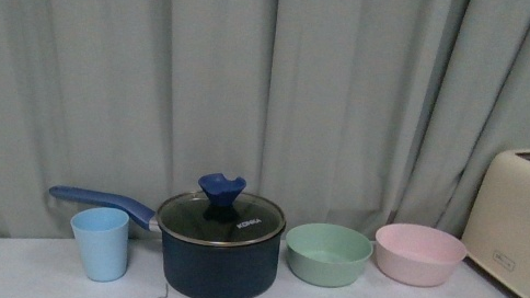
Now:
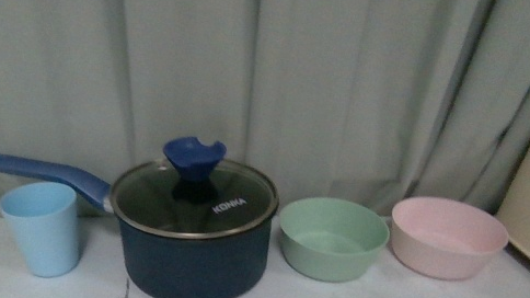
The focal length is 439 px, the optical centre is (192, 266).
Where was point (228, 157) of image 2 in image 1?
[246, 190]
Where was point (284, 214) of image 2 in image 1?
[290, 235]
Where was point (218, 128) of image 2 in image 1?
[238, 169]
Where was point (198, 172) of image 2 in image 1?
[225, 199]
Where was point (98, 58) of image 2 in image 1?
[149, 115]
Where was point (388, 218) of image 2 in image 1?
[374, 240]
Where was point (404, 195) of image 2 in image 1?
[386, 222]
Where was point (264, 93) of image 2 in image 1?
[273, 142]
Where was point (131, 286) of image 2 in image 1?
[170, 288]
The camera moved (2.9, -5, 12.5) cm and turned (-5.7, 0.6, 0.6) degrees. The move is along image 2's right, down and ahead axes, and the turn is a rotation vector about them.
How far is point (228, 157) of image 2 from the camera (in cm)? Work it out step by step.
Match in image 1: (246, 190)
Lens distortion: small
Corrected for the turn = (246, 190) rotated by (5.7, -0.6, -0.6) degrees = (241, 144)
Disparity in x = 241 - 228 = 13 px
Pixels from centre = 241 - 192 = 49 px
Depth = (focal length * move right - pixels from centre * move ahead) / disparity = (439 * 2.9 - 49 * 12.5) / 13 = (1273.1 - 612.5) / 13 = 660.6 / 13 = 50.8 cm
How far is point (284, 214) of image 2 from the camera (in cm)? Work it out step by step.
Match in image 1: (290, 235)
Lens distortion: small
Corrected for the turn = (290, 235) rotated by (5.7, -0.6, -0.6) degrees = (286, 190)
Disparity in y = 190 - 214 = -24 px
Pixels from centre = 190 - 266 = -76 px
Depth = (focal length * move down - pixels from centre * move ahead) / disparity = (439 * (-5) - (-76) * 12.5) / (-24) = (-2195 - (-950)) / (-24) = -1245 / (-24) = 51.9 cm
